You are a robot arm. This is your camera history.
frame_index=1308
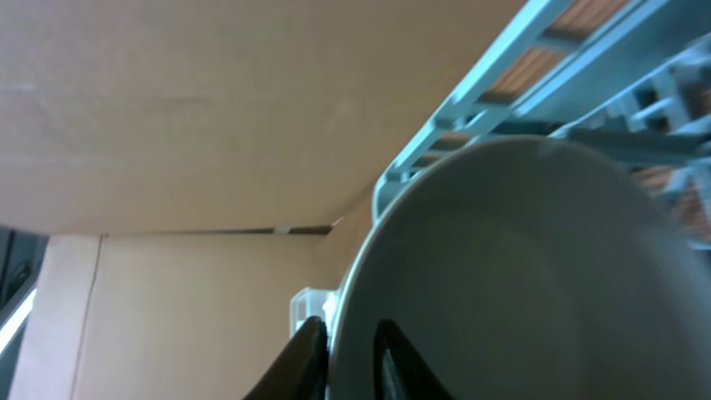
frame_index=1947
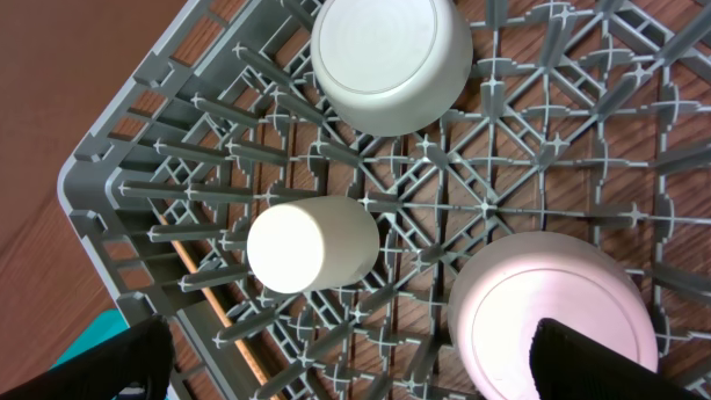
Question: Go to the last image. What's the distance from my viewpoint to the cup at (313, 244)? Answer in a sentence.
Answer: By my estimate, the cup at (313, 244) is 231 mm from the camera.

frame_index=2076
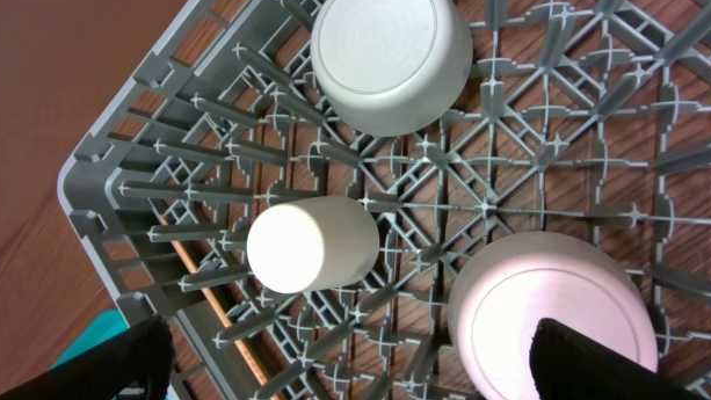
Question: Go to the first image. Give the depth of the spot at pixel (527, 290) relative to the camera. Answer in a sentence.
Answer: Looking through the camera, the spot at pixel (527, 290) is about 128 mm away.

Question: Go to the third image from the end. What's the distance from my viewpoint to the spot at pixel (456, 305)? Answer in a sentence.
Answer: The spot at pixel (456, 305) has a depth from the camera of 126 mm.

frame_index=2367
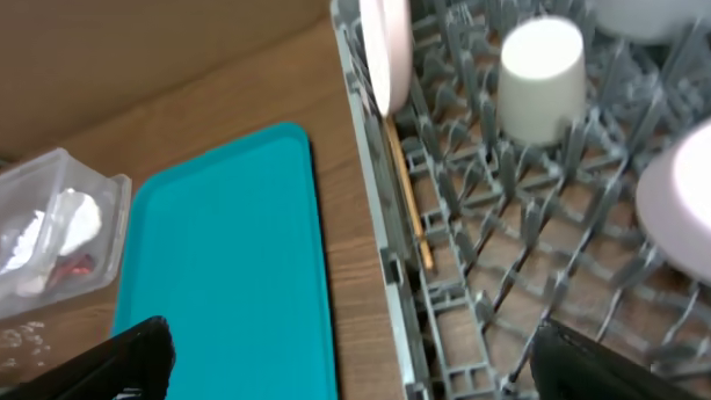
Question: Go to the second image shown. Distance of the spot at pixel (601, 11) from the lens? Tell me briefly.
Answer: The depth of the spot at pixel (601, 11) is 267 mm.

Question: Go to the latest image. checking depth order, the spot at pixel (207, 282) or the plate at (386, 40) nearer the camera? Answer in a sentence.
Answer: For the spot at pixel (207, 282) versus the plate at (386, 40), closer to the camera is the plate at (386, 40).

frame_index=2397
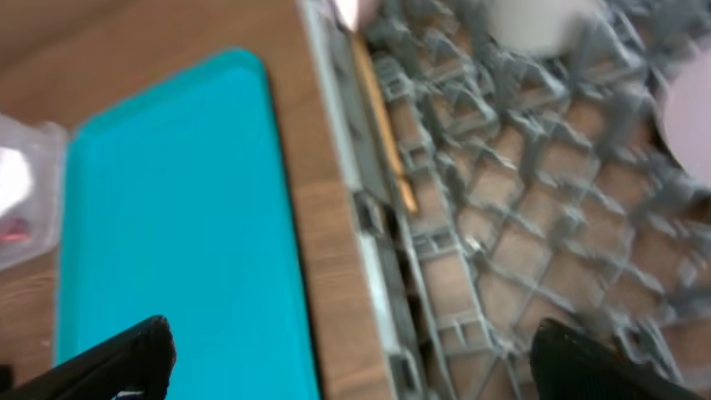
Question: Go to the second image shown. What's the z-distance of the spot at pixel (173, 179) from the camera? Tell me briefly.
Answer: The spot at pixel (173, 179) sits 397 mm from the camera.

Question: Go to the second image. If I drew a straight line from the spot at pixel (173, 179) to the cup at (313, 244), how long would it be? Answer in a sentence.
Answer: Measured point to point, the spot at pixel (173, 179) and the cup at (313, 244) are 241 mm apart.

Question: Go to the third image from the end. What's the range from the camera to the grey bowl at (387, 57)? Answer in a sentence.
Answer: The grey bowl at (387, 57) is at a depth of 241 mm.

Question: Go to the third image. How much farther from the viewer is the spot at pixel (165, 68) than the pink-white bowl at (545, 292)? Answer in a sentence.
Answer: The spot at pixel (165, 68) is more remote from the camera than the pink-white bowl at (545, 292) by 116 mm.

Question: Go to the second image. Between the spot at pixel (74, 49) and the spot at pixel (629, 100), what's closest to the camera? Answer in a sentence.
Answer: When the spot at pixel (74, 49) and the spot at pixel (629, 100) are compared by distance to the camera, the closer is the spot at pixel (629, 100).

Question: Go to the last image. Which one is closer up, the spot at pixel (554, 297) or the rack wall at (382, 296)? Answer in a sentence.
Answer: Of the spot at pixel (554, 297) and the rack wall at (382, 296), the shallower in depth is the rack wall at (382, 296).

